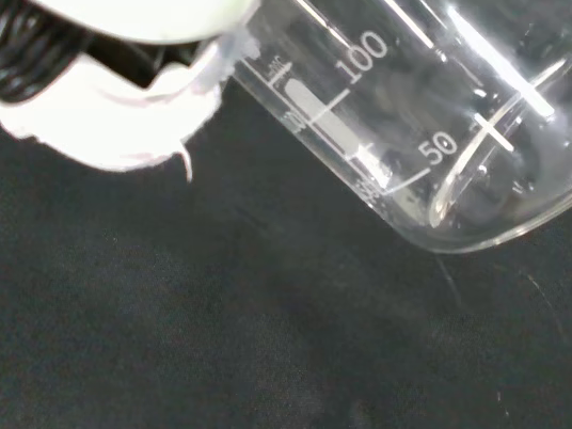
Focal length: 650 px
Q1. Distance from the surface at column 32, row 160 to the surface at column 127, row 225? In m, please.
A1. 0.042

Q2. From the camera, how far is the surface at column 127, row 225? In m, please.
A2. 0.241

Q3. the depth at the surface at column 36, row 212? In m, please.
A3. 0.239

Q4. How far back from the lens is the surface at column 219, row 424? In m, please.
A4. 0.232

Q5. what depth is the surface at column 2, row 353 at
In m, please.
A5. 0.228

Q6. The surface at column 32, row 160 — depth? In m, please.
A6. 0.242

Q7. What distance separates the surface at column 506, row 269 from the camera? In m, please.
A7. 0.254

